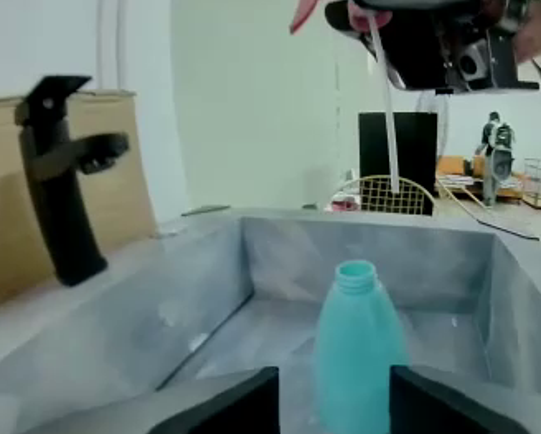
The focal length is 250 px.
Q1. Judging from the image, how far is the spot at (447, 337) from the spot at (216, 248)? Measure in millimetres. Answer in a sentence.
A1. A string stretched from the spot at (447, 337) to the spot at (216, 248) would measure 325 mm.

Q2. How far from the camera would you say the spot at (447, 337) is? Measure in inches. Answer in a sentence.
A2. The spot at (447, 337) sits 9.1 in from the camera.

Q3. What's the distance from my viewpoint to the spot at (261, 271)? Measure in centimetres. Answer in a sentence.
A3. The spot at (261, 271) appears at a camera distance of 39.8 cm.

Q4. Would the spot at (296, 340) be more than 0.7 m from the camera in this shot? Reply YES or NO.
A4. NO

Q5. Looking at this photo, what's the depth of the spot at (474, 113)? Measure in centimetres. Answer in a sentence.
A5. The spot at (474, 113) appears at a camera distance of 285.3 cm.

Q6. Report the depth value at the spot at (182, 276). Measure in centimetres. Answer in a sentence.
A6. The spot at (182, 276) appears at a camera distance of 29.2 cm.

